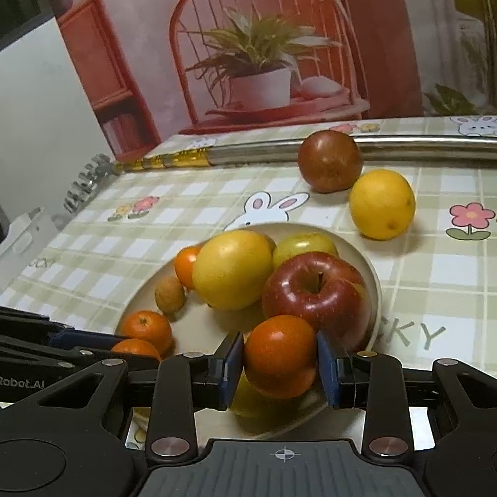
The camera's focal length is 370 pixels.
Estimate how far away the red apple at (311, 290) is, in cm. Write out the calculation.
Physical size ≈ 5.8 cm
Opposite edges: (271, 275), (367, 312)
Size in the image = √((367 - 271)² + (312 - 275)²) = 103 px
Distance = focal length · physical size / size in the image = 370 · 5.8 / 103 = 20.8 cm
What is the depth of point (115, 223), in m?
0.474
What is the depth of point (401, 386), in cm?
7.9
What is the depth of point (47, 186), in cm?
129.8
